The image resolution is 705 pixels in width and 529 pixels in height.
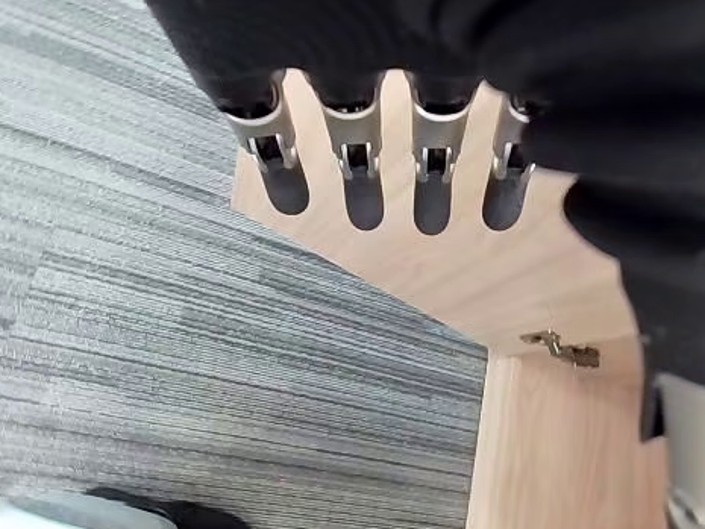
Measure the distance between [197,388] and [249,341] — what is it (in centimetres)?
8.2

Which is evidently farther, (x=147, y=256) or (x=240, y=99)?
(x=147, y=256)

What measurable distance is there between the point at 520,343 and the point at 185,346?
42.7 centimetres

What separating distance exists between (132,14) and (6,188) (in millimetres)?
284

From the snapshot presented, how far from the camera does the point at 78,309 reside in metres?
0.568

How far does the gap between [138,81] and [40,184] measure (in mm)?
181

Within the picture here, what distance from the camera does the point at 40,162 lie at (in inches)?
23.73

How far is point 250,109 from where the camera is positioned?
0.386 feet

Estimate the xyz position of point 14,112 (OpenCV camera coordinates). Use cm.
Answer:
(-39.0, -17.4, 61.1)

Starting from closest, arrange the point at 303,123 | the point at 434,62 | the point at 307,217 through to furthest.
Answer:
1. the point at 434,62
2. the point at 303,123
3. the point at 307,217

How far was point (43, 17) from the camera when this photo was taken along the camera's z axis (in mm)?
652

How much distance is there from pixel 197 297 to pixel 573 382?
0.543 m

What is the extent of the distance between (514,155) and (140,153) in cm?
60.9

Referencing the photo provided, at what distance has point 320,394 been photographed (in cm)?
61.0

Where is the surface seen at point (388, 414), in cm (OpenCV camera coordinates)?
(5.1, 21.2, 62.8)

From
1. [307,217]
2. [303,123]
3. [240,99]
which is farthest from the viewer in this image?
[307,217]

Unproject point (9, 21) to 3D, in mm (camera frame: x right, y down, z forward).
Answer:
(-409, -290, 639)

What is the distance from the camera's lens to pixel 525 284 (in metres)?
0.448

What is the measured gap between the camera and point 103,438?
21.11 inches

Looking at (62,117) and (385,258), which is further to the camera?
(62,117)

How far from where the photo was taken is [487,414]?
2.130 feet

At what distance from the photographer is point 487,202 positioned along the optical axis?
0.149 m
